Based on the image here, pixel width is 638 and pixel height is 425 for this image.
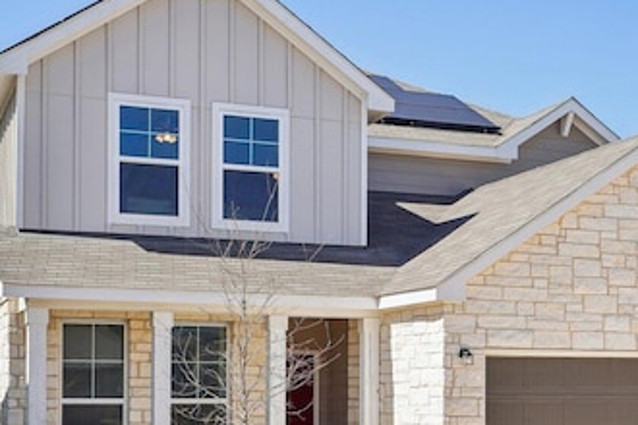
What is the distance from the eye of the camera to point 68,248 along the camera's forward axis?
51.1ft

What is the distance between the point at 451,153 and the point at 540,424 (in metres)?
6.63

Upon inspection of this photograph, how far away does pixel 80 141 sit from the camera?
16.4 metres

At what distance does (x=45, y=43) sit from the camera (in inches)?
635

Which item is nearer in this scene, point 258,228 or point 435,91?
point 258,228

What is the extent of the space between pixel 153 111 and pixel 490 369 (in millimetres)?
6021

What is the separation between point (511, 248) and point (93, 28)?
21.2ft

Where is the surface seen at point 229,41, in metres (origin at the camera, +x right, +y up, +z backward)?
(-1.27, 2.42, -17.21)

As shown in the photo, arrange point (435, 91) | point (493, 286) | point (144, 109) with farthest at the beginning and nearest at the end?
point (435, 91) > point (144, 109) > point (493, 286)

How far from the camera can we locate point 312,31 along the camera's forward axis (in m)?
17.3

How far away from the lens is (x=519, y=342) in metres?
14.2

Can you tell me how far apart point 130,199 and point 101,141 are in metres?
0.88

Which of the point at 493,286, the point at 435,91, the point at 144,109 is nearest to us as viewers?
the point at 493,286

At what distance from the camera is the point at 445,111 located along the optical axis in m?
21.7

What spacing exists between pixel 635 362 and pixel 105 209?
7349mm

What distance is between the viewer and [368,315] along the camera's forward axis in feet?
51.4

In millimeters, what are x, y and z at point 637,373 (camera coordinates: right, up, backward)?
(4035, -2047, -14845)

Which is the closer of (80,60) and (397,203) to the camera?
(80,60)

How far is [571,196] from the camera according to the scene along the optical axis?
47.0 ft

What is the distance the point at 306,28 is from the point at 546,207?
4.90m

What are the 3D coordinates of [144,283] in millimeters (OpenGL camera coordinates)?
(-2118, -861, -14672)

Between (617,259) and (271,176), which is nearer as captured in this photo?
(617,259)

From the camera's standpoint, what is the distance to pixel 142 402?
50.3 ft
